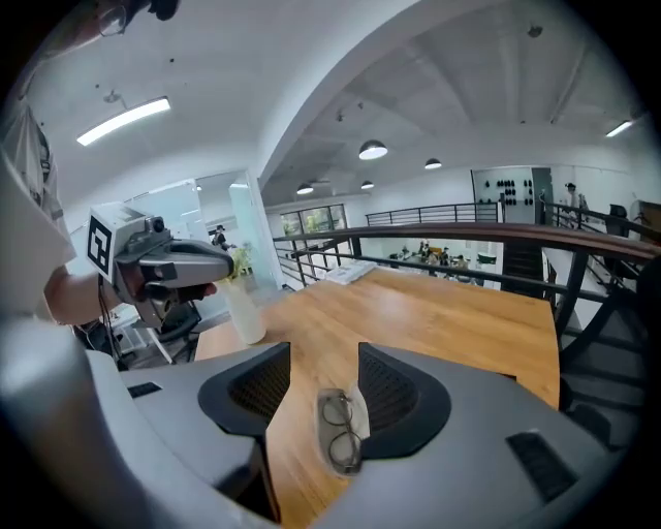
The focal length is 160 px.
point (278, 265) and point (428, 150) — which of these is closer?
point (278, 265)

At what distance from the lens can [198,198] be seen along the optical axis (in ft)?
6.73

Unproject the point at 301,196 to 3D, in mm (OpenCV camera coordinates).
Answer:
(-1036, -2623, 5656)

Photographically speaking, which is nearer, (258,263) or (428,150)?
(258,263)

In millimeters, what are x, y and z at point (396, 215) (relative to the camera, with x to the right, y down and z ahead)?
(3183, -2341, 6808)

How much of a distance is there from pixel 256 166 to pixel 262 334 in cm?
303.4

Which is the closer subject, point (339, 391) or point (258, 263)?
point (339, 391)

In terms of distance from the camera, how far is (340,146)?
4220 millimetres

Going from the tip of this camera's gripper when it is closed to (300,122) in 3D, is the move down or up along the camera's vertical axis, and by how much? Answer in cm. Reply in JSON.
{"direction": "up", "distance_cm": 150.0}

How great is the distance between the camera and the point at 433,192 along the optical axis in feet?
17.14

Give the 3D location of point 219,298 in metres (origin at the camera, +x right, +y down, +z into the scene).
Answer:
(-1.914, 0.578, 2.408)

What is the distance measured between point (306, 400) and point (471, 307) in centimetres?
56.7

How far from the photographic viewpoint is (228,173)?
7.316 feet

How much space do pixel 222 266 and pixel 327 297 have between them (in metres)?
0.59

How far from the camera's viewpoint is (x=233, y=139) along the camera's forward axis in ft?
7.10

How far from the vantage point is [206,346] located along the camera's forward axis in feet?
1.61

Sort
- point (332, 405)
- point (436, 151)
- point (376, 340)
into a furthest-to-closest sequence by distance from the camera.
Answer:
point (436, 151), point (376, 340), point (332, 405)

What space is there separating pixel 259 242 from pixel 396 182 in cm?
633.9

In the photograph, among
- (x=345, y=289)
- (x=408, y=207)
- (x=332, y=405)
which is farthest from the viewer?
(x=408, y=207)

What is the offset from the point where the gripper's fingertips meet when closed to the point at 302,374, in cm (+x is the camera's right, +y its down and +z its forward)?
(-6.0, 22.9, 24.7)

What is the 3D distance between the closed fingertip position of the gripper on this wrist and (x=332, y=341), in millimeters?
389

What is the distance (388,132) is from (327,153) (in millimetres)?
2032

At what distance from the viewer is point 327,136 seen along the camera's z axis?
3458 mm

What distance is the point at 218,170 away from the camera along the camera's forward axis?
212.2 centimetres

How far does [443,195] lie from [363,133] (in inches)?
153.43

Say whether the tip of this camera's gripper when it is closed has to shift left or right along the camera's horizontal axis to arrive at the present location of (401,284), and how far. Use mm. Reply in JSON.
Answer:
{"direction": "right", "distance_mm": 342}

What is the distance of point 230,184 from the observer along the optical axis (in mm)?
2610
